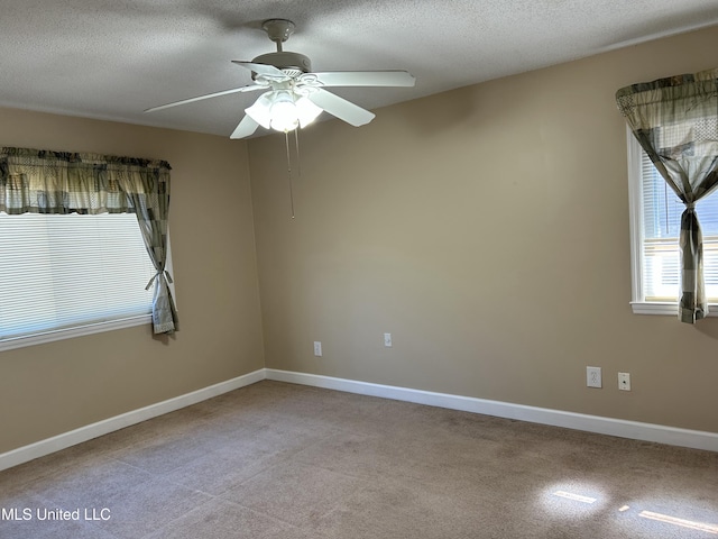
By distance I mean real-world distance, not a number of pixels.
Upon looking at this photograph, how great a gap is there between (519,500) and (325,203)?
9.02ft

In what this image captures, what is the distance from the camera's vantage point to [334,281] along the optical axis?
14.5ft

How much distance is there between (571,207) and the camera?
322cm

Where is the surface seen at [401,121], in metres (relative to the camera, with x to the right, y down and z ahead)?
(0.32, -1.12, 3.88)

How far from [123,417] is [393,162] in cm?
282

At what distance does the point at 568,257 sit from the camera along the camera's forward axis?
3.26 meters

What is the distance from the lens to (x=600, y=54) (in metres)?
3.05

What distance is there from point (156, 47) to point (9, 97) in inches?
51.6

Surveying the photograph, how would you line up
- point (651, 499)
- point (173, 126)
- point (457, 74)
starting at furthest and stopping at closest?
point (173, 126) > point (457, 74) > point (651, 499)

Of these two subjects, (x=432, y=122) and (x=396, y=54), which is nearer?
(x=396, y=54)

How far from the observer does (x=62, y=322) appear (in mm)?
3590

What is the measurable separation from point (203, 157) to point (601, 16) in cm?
325

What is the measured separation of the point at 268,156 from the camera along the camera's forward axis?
474cm

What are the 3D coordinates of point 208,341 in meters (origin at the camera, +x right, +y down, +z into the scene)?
(-1.33, 0.64, 4.53)

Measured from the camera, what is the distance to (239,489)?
9.23 feet

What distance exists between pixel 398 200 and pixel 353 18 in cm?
175

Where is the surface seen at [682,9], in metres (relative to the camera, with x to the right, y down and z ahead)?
(1.56, -1.25, 2.48)

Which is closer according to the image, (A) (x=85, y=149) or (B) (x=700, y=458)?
(B) (x=700, y=458)

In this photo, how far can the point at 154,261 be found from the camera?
13.3 ft

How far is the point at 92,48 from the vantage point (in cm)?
252

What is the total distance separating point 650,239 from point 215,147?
350cm

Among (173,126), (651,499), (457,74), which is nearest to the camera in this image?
(651,499)
